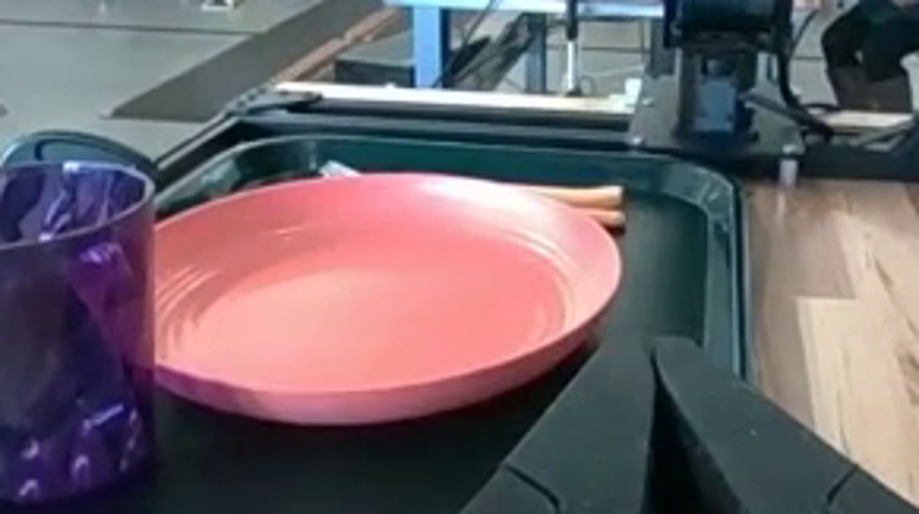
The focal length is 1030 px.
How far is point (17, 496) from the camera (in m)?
0.380
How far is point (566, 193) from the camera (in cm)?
67.6
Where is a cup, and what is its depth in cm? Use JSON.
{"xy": [20, 348], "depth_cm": 35.3}
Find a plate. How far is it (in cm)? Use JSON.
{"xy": [377, 297], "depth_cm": 53.9}
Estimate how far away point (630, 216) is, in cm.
67.0
